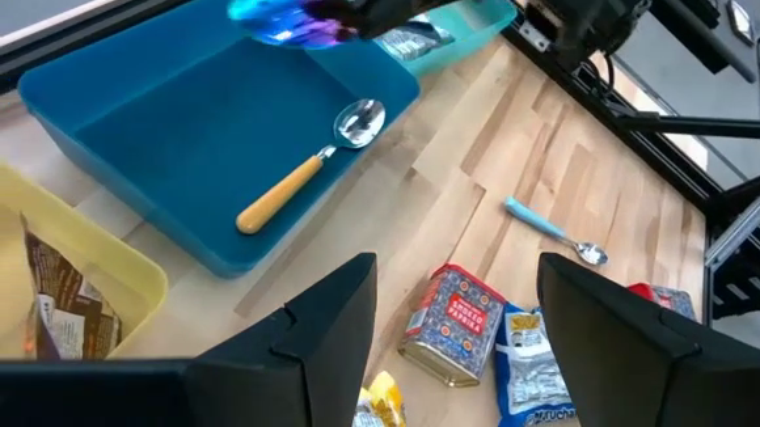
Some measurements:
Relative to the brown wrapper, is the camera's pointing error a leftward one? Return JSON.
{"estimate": "no"}

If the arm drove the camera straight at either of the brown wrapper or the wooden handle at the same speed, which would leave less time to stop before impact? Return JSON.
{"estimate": "the brown wrapper"}

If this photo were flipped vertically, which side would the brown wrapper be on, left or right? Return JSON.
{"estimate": "left"}

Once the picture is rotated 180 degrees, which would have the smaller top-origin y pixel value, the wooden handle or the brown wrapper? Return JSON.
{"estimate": "the brown wrapper"}

